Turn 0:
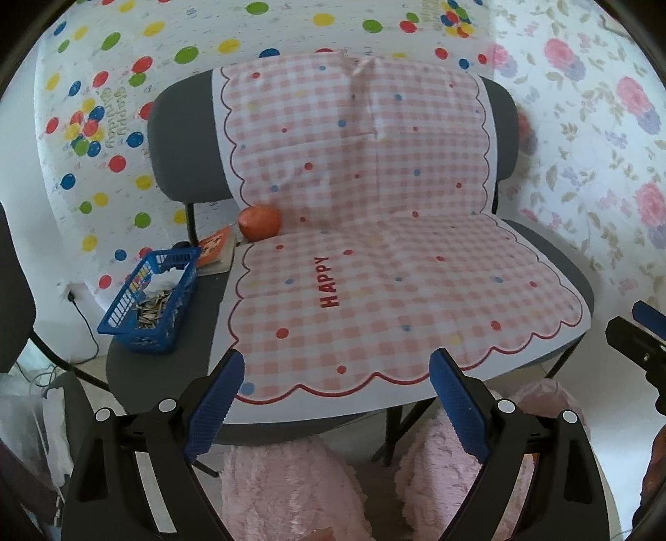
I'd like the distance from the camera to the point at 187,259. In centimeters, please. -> ~34.7 cm
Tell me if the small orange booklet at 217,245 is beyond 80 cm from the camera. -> no
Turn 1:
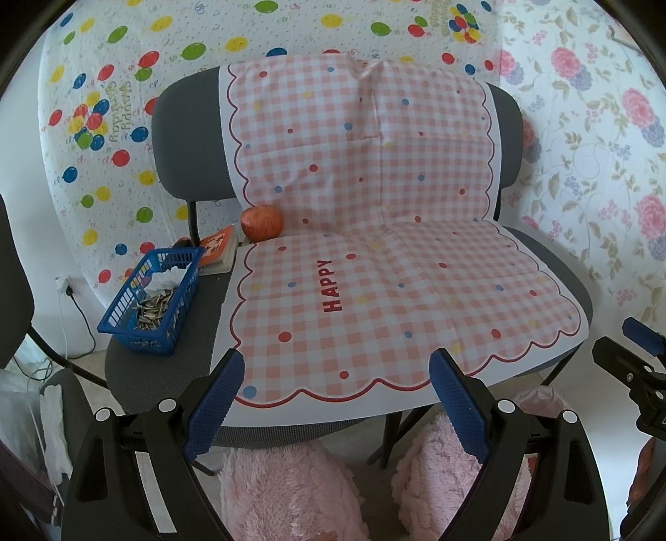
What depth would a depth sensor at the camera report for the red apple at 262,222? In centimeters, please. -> ~45.0 cm
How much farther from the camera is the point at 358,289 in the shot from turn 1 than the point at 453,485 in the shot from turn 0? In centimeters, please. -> 15.6 cm
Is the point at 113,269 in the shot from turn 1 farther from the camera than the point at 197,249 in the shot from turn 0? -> yes
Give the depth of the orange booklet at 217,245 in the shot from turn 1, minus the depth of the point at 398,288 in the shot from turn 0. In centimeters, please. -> 7.8 cm
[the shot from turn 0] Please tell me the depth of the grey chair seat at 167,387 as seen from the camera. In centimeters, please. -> ~22.8 cm
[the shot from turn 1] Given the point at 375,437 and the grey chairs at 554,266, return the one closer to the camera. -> the grey chairs at 554,266
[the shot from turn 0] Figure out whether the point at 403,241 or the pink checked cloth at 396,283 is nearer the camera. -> the pink checked cloth at 396,283
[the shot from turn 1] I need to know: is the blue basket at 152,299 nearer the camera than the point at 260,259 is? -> yes
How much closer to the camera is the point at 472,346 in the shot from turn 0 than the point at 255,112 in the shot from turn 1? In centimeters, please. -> 10.1 cm
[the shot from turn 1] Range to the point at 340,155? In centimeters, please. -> ~41.7 cm
